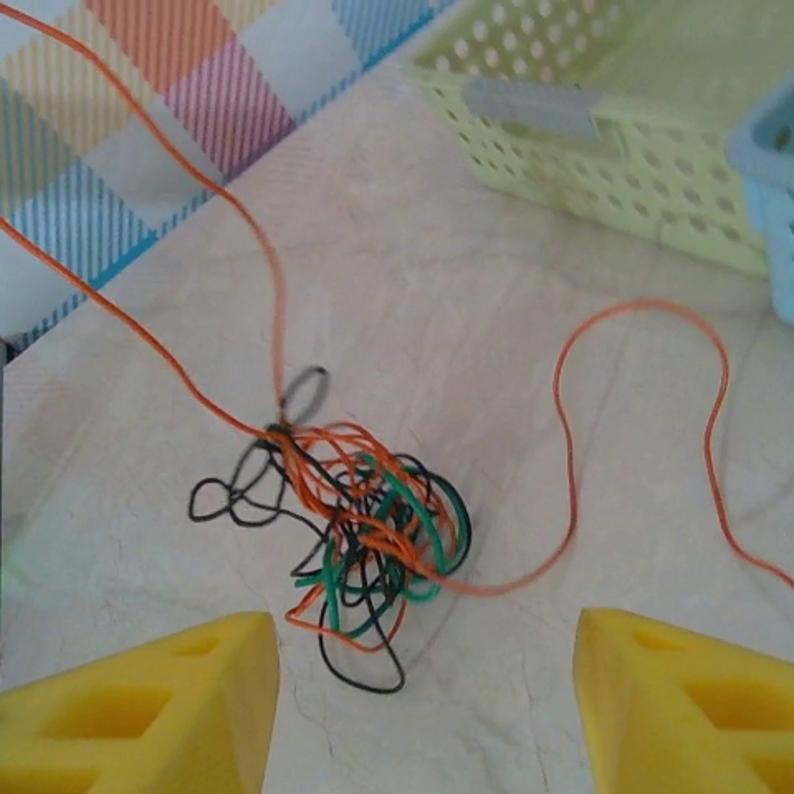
1. Would you be wrong to say the pale yellow-green perforated plastic basket at (593,108) is in neither the centre nor the left of the picture?
no
2. Gust hitting the pale yellow-green perforated plastic basket at (593,108) on its centre-facing side: would it move left or right in the photo?
right
